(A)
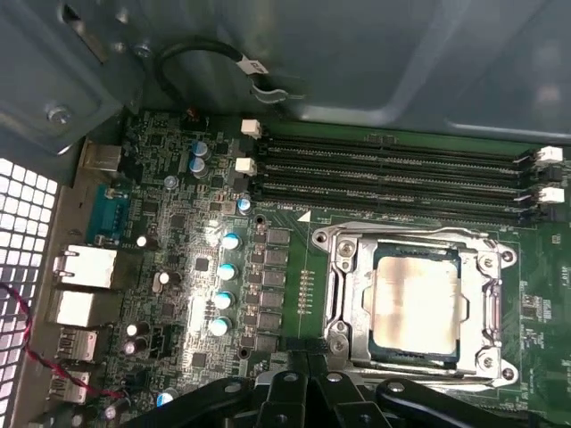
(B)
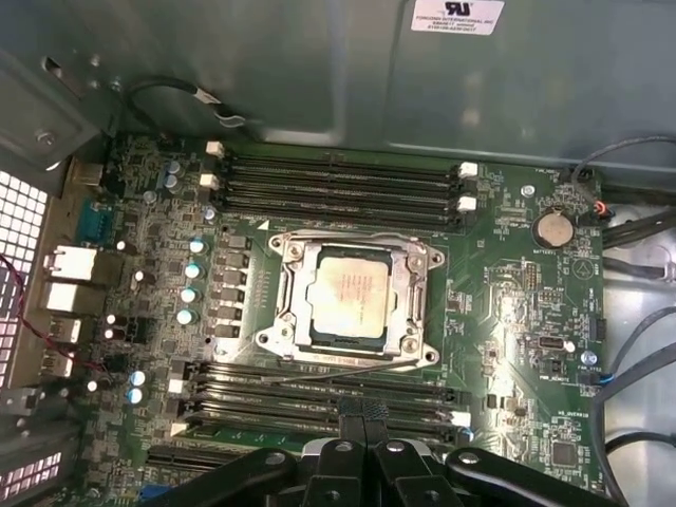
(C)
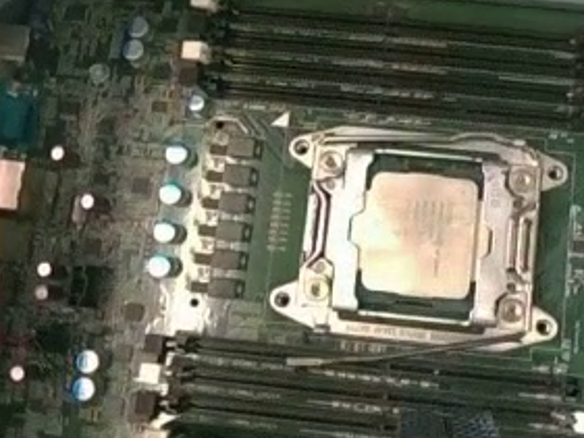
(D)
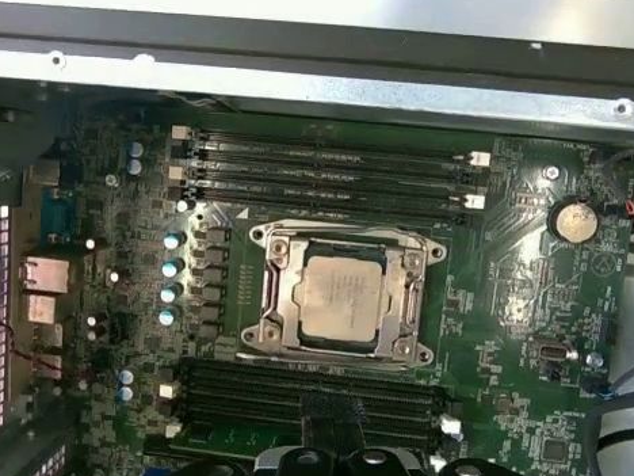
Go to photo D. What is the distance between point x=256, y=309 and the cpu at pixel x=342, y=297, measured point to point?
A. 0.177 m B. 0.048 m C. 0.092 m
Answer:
B
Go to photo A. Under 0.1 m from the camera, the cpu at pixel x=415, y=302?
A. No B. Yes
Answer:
A
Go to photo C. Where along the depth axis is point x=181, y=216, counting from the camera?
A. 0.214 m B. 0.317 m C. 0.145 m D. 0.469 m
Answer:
B
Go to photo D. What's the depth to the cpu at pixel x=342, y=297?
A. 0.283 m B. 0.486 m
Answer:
A
